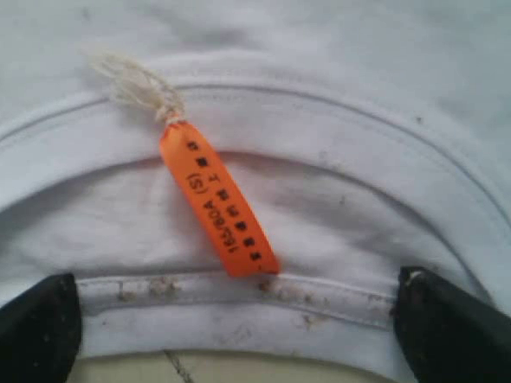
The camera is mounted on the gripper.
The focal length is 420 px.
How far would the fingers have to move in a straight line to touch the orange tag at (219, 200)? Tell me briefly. 1.4 inches from the fingertips.
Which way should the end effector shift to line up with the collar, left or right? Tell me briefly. Right.
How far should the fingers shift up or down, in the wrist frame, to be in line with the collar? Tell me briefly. 1.8 inches up relative to the gripper axis.
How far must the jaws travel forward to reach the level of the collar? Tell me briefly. The collar: 0.4 inches.
